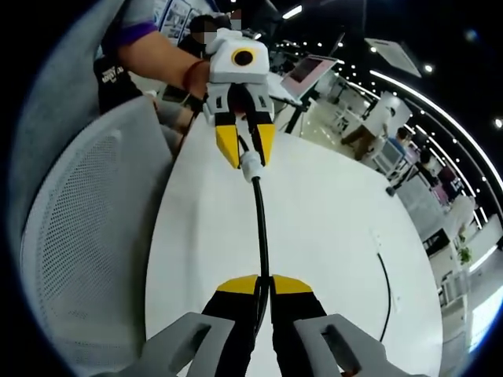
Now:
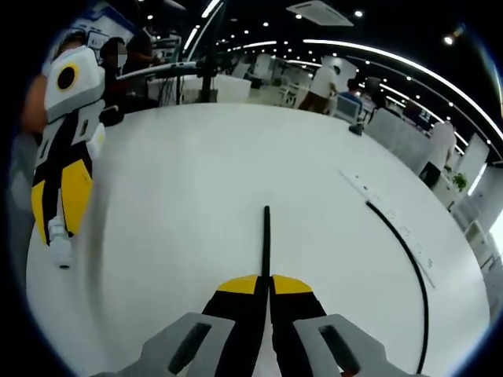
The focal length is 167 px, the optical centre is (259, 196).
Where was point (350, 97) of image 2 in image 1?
[396, 145]
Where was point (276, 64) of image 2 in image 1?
[337, 82]
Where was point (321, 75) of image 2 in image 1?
[377, 112]
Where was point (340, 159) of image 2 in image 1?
[373, 220]
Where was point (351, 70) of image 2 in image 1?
[406, 114]
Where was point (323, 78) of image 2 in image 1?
[378, 117]
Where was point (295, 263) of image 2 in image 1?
[344, 272]
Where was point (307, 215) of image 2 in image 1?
[351, 252]
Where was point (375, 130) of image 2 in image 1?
[405, 192]
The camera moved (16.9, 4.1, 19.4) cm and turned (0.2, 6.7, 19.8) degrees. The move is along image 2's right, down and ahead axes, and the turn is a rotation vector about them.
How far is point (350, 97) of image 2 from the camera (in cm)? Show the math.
Same point in image 1: (396, 145)
Lens distortion: too large to triangulate
Depth ≈ 208.7 cm
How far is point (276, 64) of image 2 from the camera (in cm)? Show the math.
Same point in image 1: (337, 82)
Lens distortion: too large to triangulate
Depth ≈ 437.6 cm
